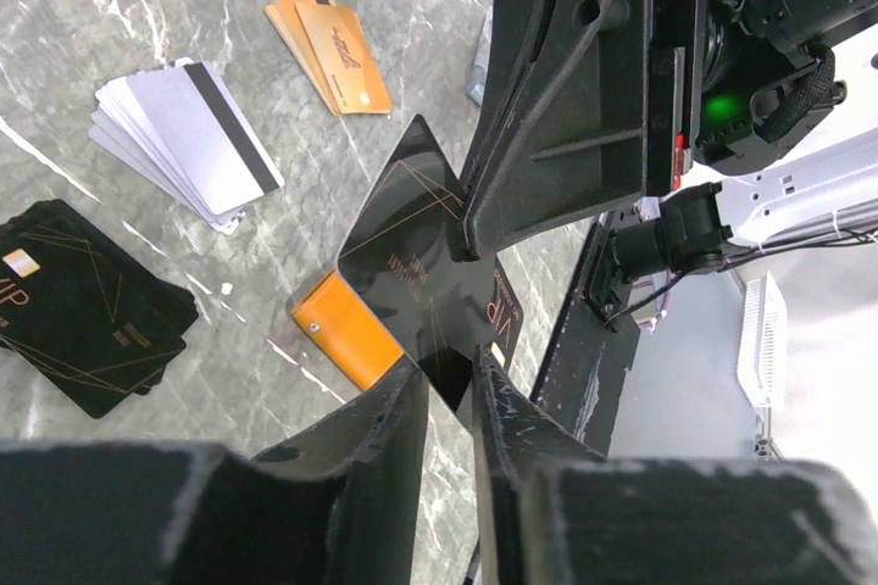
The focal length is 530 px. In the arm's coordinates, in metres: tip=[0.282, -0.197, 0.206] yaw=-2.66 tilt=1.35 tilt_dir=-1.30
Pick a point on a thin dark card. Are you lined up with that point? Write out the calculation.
Thin dark card: at (51, 297)
Going straight down, the gripper lands at: (211, 424)
Gap right in the image ~ -0.083 m
Gap up in the image ~ 0.047 m
Image right, in the arm's axes = (cos(yaw), sin(yaw)) = (cos(-2.66), sin(-2.66)) = (-0.886, -0.463)
Image up, in the arm's axes = (-sin(yaw), cos(yaw)) = (0.463, -0.886)
Move = gap right * image right + gap up * image up = -0.083 * (-0.886, -0.463) + 0.047 * (0.463, -0.886) = (0.095, -0.003) m
Goal = tip + move = (0.282, -0.197) + (0.095, -0.003) = (0.377, -0.200) m
Length of the move = sqrt(0.095**2 + (-0.003)**2) = 0.095 m
Lined up (within 0.02 m)? 0.095 >= 0.02, so no
